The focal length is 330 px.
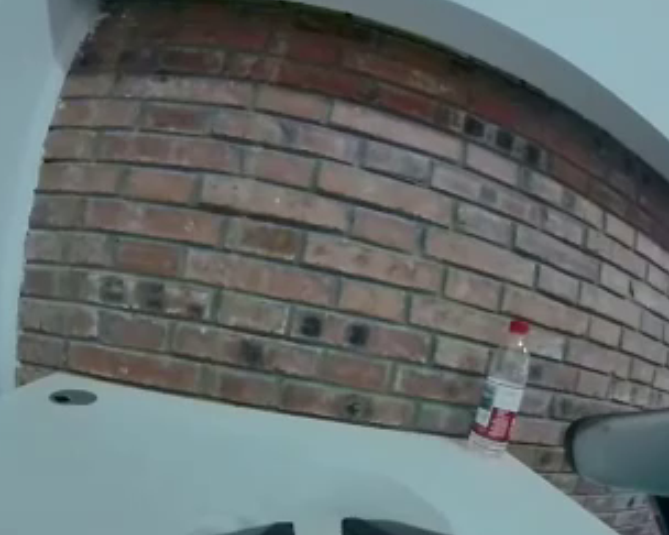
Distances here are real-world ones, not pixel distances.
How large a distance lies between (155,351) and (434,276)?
0.470m

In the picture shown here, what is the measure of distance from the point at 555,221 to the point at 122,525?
79.4 cm

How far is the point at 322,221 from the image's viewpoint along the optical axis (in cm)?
53.4

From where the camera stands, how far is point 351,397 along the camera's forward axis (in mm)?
510

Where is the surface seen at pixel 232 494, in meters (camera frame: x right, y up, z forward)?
(-0.092, -0.200, 0.241)

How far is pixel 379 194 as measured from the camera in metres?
0.555

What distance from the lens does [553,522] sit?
0.273 metres

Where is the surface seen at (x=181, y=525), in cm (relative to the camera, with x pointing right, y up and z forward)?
(-11.6, -18.8, 18.2)

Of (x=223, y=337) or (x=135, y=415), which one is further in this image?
(x=223, y=337)

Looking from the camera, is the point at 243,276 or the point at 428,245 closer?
the point at 243,276

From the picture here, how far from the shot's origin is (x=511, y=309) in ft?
1.896

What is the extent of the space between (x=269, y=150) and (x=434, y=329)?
15.43 inches

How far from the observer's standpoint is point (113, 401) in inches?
14.78

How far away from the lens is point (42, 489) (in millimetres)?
168

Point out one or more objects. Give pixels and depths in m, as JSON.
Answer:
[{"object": "red cap", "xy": [520, 329], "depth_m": 0.489}]

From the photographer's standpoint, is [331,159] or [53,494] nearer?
[53,494]

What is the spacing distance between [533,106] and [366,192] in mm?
416

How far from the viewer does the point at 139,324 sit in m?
0.465
